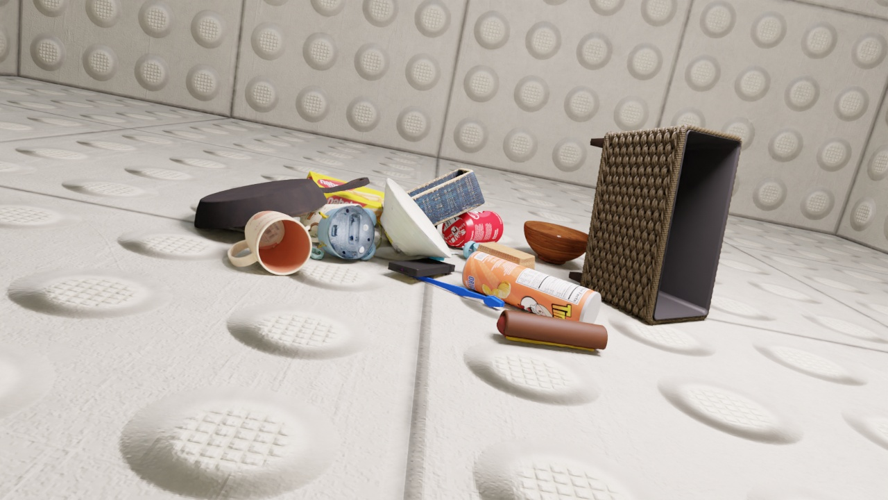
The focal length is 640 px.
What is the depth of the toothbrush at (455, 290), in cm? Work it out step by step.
Opposite edges: (418, 277), (502, 308)
Real size across the line of sight ~ 14.0 cm
Size in the image = sqrt((502 - 418)**2 + (308 - 277)**2) = 90 px
Distance = focal length * real size / size in the image = 640 * 14.0 / 90 = 99.6 cm
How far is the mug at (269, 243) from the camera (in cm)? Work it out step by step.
Opposite edges: (227, 250), (311, 250)
Real size across the line of sight ~ 12.4 cm
Size in the image = 311 - 227 = 84 px
Distance = focal length * real size / size in the image = 640 * 12.4 / 84 = 94.5 cm
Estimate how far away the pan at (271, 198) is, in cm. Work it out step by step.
Opposite edges: (195, 216), (369, 181)
Real size across the line of sight ~ 32.3 cm
Size in the image = sqrt((369 - 195)**2 + (216 - 181)**2) = 177 px
Distance = focal length * real size / size in the image = 640 * 32.3 / 177 = 116.8 cm
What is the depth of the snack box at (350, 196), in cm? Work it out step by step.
Opposite edges: (307, 177), (383, 201)
Real size across the line of sight ~ 17.0 cm
Size in the image = sqrt((383 - 307)**2 + (201 - 177)**2) = 80 px
Distance = focal length * real size / size in the image = 640 * 17.0 / 80 = 136.0 cm
